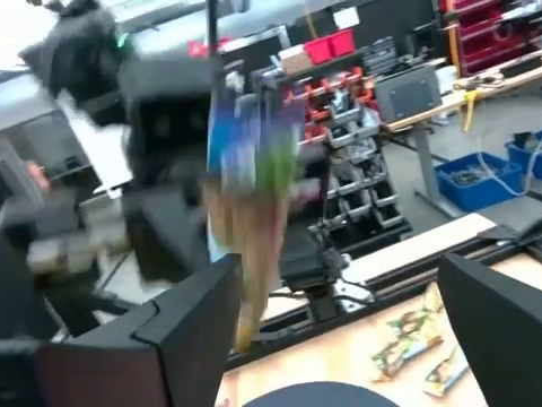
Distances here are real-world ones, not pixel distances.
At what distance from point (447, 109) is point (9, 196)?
2204 mm

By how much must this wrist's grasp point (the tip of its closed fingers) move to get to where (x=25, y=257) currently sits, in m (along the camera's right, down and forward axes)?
(-0.144, 0.008, 0.087)

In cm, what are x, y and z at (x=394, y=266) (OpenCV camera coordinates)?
(24.6, 12.5, 70.3)

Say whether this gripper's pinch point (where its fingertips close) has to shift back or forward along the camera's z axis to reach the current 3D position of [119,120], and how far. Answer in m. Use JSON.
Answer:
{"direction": "forward", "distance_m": 0.143}

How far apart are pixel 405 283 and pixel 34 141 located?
513.6 centimetres

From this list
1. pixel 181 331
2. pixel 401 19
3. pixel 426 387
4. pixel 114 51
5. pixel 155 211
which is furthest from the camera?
pixel 401 19

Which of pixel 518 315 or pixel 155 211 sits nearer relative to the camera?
pixel 518 315

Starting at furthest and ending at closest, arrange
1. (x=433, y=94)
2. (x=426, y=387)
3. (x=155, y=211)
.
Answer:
(x=433, y=94), (x=426, y=387), (x=155, y=211)

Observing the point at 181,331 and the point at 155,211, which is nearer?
the point at 181,331

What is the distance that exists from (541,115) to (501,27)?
1.56 m

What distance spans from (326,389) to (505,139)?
10.518 feet

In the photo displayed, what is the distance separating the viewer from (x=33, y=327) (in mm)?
2738

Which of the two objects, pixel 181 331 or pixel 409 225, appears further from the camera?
pixel 409 225

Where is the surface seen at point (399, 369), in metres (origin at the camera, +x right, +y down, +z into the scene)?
(0.180, 0.233, 0.494)

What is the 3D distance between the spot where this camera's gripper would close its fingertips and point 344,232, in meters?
2.31

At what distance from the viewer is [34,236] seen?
19.4 centimetres

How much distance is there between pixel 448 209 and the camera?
94.50 inches

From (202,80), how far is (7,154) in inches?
213.92

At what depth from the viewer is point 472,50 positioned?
417.0 cm

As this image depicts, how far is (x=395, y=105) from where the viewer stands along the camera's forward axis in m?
2.14

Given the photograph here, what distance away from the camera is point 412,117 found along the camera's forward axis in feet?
7.03

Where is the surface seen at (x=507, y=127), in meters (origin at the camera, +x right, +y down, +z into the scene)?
(2.193, -0.708, 3.171)

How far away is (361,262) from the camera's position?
76.7 centimetres

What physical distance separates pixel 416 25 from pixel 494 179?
117.76 inches

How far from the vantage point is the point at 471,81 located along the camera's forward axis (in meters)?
2.24

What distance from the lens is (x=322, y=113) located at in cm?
219.1

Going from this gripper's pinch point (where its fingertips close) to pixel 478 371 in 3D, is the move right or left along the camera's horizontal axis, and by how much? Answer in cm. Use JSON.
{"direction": "right", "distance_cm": 2.8}
